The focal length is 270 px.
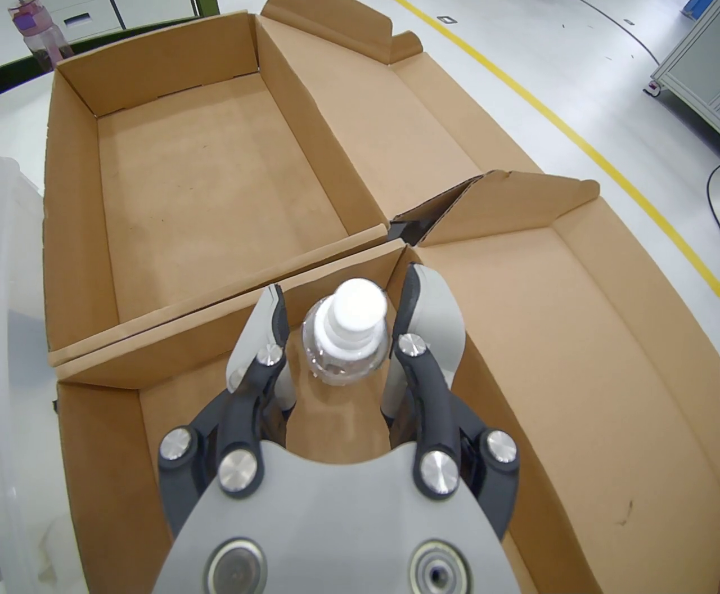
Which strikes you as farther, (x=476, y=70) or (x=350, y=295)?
(x=476, y=70)

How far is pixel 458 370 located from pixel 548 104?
1.942 m

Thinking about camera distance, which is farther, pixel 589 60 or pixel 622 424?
pixel 589 60

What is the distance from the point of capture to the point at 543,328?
0.180 m

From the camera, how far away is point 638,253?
24.5cm

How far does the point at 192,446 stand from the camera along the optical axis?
0.219 ft

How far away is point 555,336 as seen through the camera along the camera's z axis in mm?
182

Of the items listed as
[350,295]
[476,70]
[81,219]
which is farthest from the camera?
[476,70]

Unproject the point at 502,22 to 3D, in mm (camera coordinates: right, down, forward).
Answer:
(1132, -1962, 1823)

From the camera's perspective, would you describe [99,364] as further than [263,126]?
No

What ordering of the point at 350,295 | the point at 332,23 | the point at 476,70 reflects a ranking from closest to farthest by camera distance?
the point at 350,295, the point at 332,23, the point at 476,70

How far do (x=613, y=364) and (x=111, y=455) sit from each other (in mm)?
351

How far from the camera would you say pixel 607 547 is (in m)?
0.117

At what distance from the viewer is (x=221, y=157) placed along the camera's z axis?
27.9 centimetres

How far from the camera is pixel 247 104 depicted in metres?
0.311

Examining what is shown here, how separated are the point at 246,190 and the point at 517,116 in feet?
5.369

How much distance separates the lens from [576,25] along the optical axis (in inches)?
80.25

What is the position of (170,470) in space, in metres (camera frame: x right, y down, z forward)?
(-0.044, 0.045, 0.063)

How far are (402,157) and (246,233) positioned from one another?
0.155 meters

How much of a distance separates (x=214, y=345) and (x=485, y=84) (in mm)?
1903

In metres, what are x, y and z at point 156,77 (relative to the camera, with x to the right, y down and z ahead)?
(-0.224, -0.240, 0.291)

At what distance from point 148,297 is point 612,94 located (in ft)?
8.720

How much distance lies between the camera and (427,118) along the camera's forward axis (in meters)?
0.339
